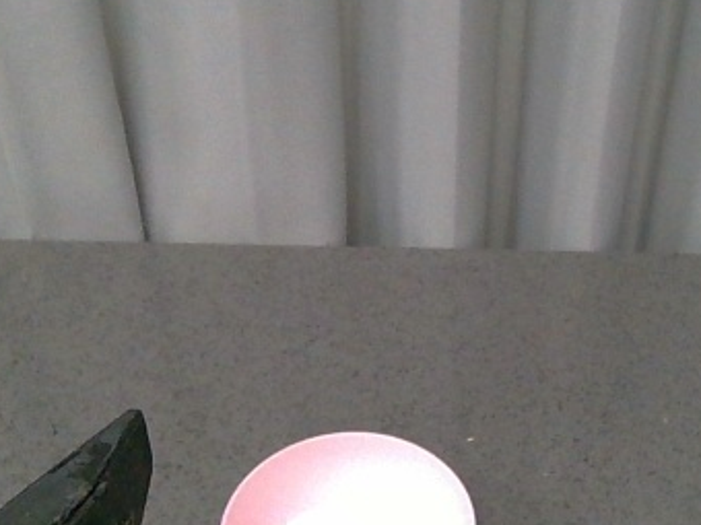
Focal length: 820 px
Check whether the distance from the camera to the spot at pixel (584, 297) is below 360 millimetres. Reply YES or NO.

NO.

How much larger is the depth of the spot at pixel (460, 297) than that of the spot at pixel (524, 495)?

Approx. 177 millimetres.

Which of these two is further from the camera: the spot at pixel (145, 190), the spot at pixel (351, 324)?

The spot at pixel (145, 190).

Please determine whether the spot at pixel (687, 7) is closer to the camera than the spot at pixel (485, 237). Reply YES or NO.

YES.

